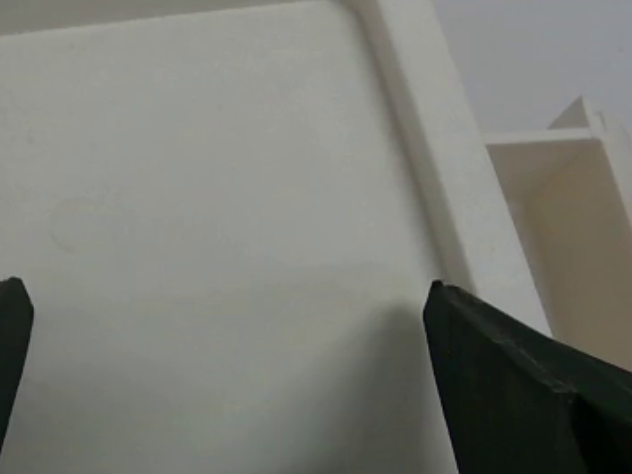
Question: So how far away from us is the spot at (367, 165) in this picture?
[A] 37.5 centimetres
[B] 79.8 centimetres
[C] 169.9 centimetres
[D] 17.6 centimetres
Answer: D

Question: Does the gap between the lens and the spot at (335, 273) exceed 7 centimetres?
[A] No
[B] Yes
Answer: B

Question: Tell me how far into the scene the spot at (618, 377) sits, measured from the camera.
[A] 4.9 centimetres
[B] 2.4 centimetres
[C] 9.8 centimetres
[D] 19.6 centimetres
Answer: C

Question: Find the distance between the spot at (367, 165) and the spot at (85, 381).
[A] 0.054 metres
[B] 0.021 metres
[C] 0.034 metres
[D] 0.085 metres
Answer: D

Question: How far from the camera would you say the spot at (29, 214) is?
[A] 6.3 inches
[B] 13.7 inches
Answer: A

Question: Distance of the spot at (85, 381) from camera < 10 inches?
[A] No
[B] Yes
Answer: B

